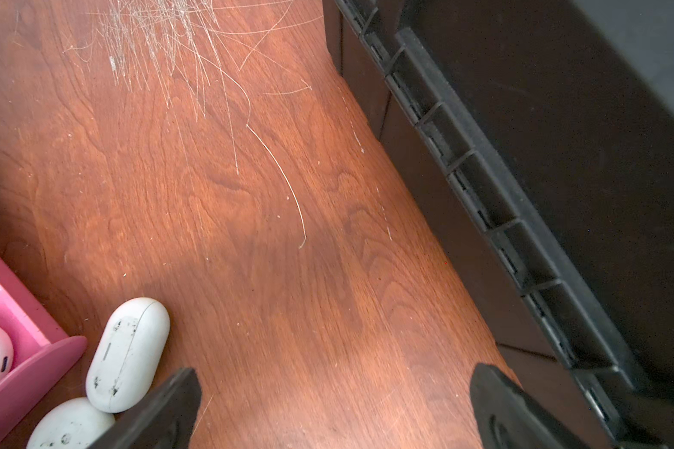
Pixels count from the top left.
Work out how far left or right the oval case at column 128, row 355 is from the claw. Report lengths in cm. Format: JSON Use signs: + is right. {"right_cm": -13.7}
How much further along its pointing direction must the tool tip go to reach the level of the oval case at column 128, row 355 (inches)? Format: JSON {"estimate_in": 2.6}
